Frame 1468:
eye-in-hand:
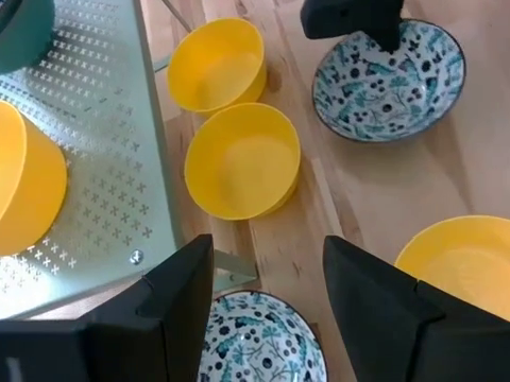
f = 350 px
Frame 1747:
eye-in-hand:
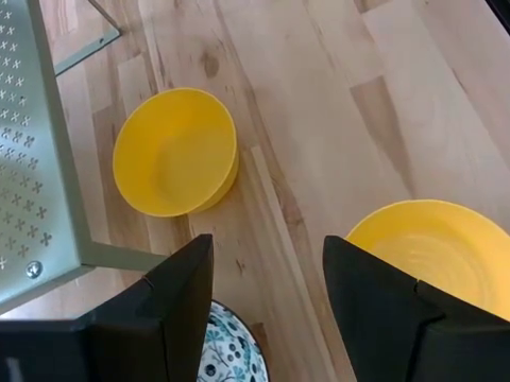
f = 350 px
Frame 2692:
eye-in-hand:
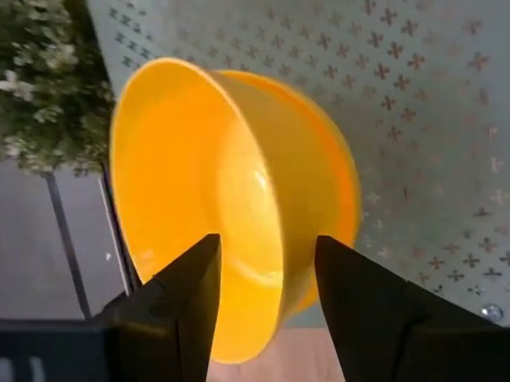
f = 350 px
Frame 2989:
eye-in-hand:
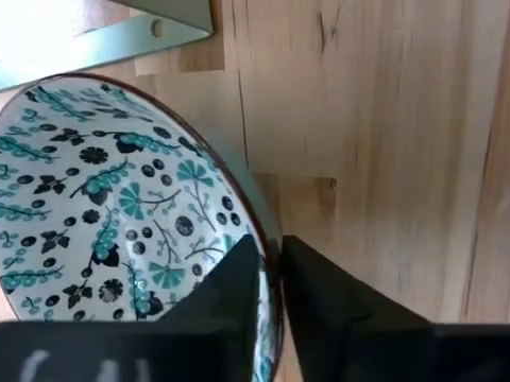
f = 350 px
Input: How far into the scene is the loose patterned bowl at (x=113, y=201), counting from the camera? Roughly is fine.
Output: 15 centimeters.
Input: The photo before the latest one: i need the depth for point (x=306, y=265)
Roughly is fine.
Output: 11 centimeters.
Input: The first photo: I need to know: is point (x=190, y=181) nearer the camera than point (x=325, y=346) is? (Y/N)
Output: N.
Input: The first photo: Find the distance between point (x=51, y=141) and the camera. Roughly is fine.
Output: 25 centimeters.
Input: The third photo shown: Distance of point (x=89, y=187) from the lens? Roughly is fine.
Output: 154 centimeters.
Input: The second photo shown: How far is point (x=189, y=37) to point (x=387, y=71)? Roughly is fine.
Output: 22 centimeters.
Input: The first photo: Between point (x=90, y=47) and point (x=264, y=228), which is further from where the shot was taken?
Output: Point (x=264, y=228).
